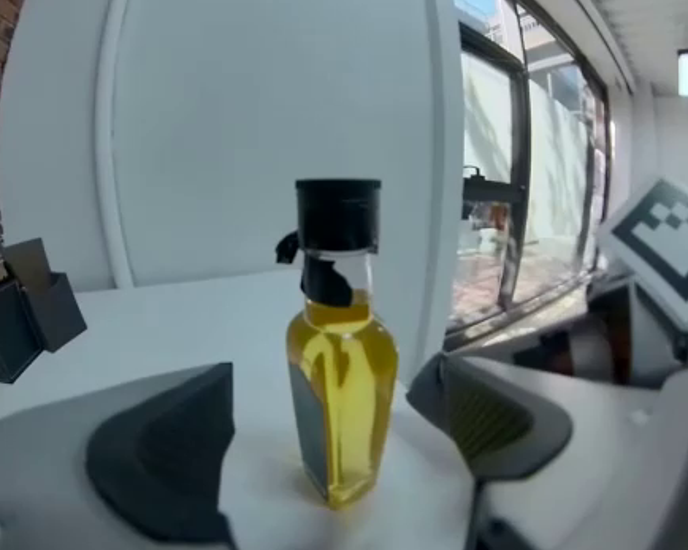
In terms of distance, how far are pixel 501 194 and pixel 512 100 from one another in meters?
0.599

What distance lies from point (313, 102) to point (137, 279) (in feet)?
1.960

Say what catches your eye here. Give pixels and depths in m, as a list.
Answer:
- bottle (340, 376): 0.093 m

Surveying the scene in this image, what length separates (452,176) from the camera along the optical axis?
629 mm

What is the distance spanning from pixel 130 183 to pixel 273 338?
0.466 meters

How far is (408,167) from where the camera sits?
2.001 feet

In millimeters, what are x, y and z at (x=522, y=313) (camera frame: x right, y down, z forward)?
(1329, 311, 1565)

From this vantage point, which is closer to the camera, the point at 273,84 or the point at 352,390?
the point at 352,390

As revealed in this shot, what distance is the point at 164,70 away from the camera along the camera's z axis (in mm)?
322

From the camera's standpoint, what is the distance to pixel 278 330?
34.1 cm

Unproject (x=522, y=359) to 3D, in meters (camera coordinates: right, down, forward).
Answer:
(0.096, 0.047, 0.111)

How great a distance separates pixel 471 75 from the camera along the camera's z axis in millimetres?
880

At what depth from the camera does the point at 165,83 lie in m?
0.336

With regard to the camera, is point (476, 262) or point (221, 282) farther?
point (476, 262)

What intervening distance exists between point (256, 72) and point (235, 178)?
25.3 cm

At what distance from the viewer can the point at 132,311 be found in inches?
13.46

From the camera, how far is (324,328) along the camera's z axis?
0.095 meters

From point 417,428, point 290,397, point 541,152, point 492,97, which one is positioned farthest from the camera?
point 541,152
